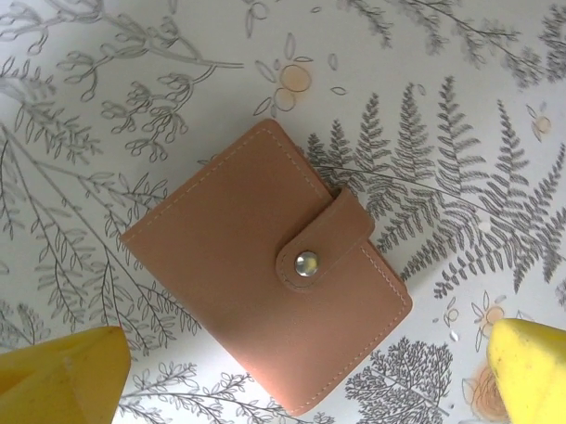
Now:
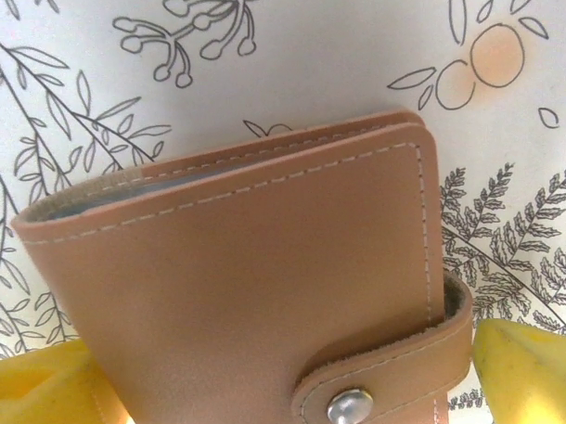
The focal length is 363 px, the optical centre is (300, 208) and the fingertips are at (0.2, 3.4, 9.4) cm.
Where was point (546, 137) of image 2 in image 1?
[344, 99]
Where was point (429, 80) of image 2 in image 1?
[270, 103]
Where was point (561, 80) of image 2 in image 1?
[332, 72]
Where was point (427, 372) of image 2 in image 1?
[339, 231]
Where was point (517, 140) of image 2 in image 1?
[331, 107]
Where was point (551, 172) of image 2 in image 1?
[360, 113]
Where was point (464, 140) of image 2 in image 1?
[304, 120]
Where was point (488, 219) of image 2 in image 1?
[345, 151]
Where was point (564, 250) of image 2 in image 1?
[399, 148]
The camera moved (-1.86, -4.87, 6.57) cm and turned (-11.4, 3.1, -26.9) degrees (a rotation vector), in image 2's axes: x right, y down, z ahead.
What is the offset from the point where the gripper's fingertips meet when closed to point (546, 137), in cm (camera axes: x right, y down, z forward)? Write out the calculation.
Same point in image 1: (344, 99)
Lens distortion: small
With the camera's turn undone = (344, 99) rotated by (11.4, -3.1, 26.9) degrees = (392, 49)
Shift in x = 392 - 546 = -154 px
Pixels from centre = 392 - 300 = 92 px
Depth = (focal length * move right - pixels from centre * move ahead) / shift = (363 * (-1.86) - 92 * 6.57) / (-154) = (-675.18 - 604.44) / (-154) = -1279.62 / (-154) = 8.3 cm
Right of the camera = (x - centre x) * depth / focal length = (546 - 300) * 8.3 / 363 = 5.6 cm
Down from the camera = (y - centre y) * depth / focal length = (137 - 208) * 8.3 / 363 = -1.6 cm
From the fingertips = (right, down, depth) - fingertips = (5.6, -1.6, 8.3) - (0.2, 3.4, 9.4) = (5.4, -5.0, -1.1) cm
Would the fingertips close on that exact spot? no
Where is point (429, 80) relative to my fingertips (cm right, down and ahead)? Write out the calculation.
Same point in image 1: (270, 103)
Lens distortion: small
With the camera's turn undone = (270, 103) rotated by (11.4, -3.1, 26.9) degrees = (320, 14)
Shift in x = 320 - 429 = -109 px
Pixels from centre = 320 - 300 = 20 px
Depth = (focal length * move right - pixels from centre * move ahead) / shift = (363 * (-1.86) - 20 * 6.57) / (-109) = (-675.18 - 131.4) / (-109) = -806.58 / (-109) = 7.4 cm
Right of the camera = (x - centre x) * depth / focal length = (429 - 300) * 7.4 / 363 = 2.6 cm
Down from the camera = (y - centre y) * depth / focal length = (80 - 208) * 7.4 / 363 = -2.6 cm
From the fingertips = (right, down, depth) - fingertips = (2.6, -2.6, 7.4) - (0.2, 3.4, 9.4) = (2.4, -6.0, -2.0) cm
Would the fingertips close on that exact spot? no
